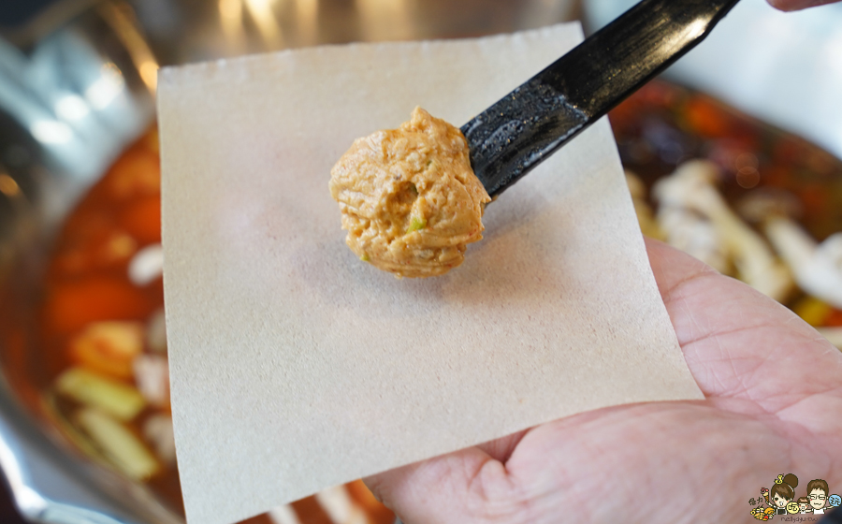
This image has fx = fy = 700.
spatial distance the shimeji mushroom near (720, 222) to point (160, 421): 16.9 cm
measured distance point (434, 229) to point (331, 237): 2.5 cm
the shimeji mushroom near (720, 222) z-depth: 21.0 cm
